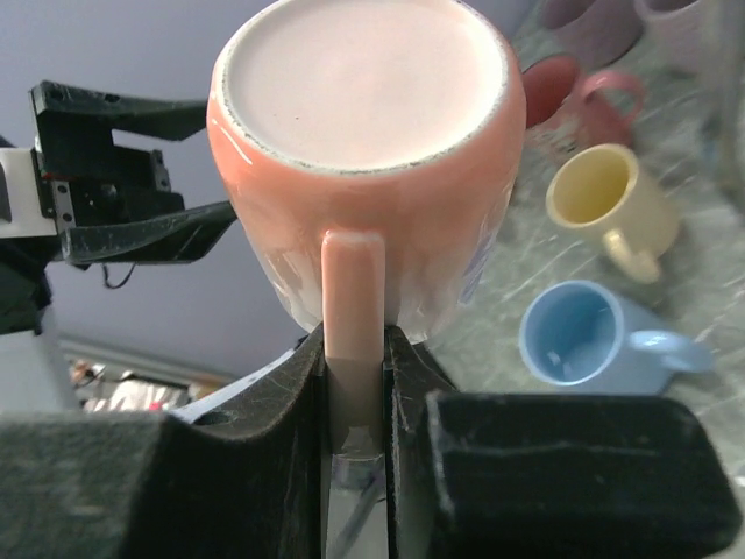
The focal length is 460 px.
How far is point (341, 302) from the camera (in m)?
0.11
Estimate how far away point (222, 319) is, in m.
0.82
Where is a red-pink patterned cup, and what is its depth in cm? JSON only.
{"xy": [573, 119], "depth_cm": 44.1}
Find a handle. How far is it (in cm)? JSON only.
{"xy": [353, 255], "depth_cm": 10.5}
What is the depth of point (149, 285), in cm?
75.1
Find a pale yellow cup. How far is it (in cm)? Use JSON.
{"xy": [601, 197], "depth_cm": 45.4}
